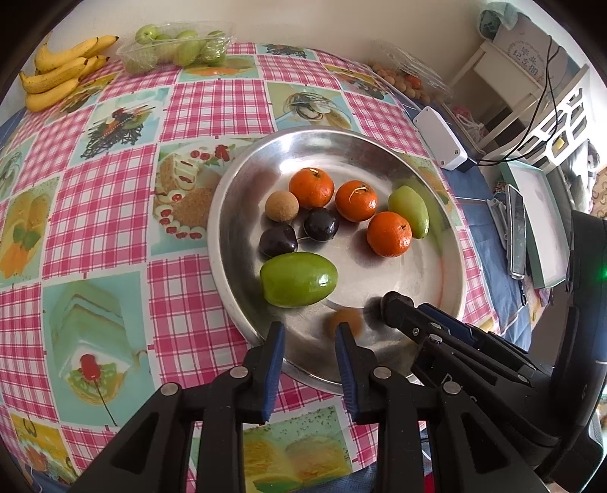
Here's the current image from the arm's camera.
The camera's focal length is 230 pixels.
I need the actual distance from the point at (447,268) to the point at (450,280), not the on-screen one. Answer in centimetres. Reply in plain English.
Looks like 1.4 cm.
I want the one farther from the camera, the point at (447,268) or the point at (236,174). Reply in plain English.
My answer is the point at (447,268).
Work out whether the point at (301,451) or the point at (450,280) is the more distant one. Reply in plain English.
My answer is the point at (450,280).
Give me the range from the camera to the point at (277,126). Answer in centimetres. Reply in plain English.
21.9 cm.
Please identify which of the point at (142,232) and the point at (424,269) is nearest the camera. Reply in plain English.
Closer: the point at (142,232)
